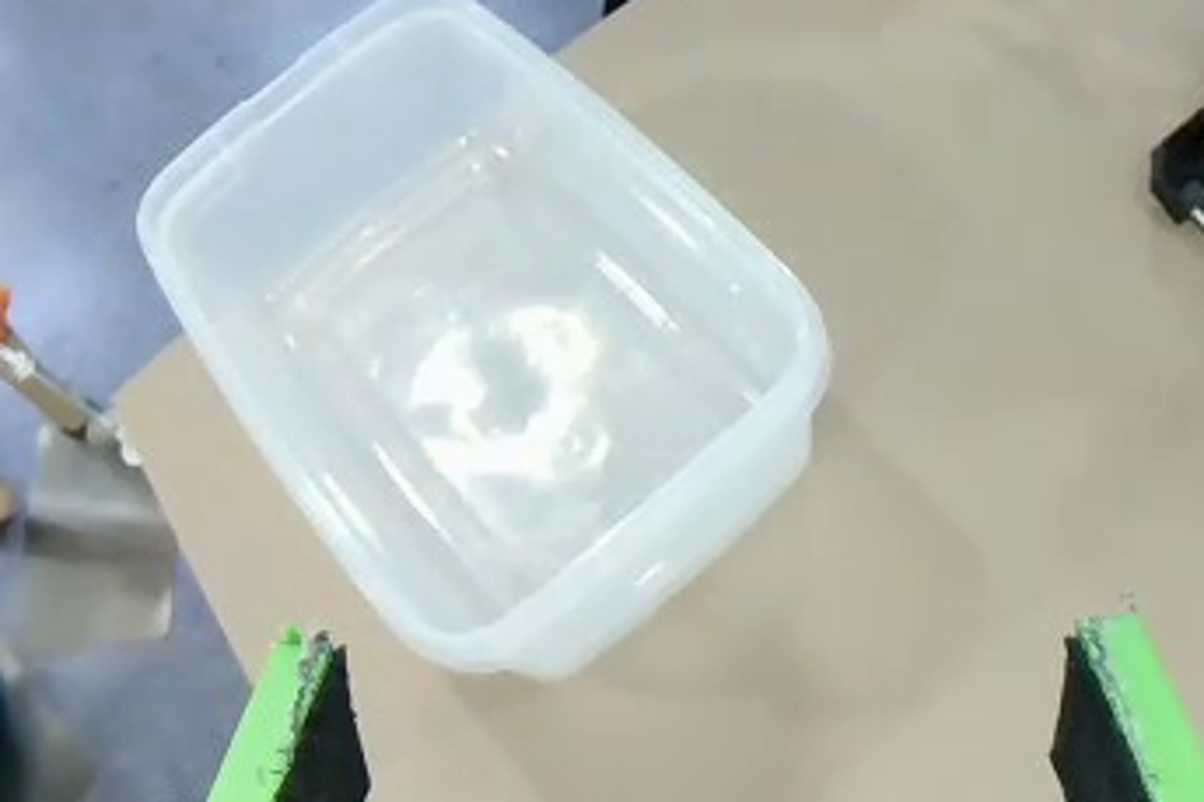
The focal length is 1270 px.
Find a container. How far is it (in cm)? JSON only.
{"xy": [523, 372], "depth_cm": 63.9}
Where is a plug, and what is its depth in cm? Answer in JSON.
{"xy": [1184, 162], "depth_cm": 59.5}
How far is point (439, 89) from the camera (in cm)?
67.0
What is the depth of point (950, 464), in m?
0.574
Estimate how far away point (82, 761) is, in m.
1.581
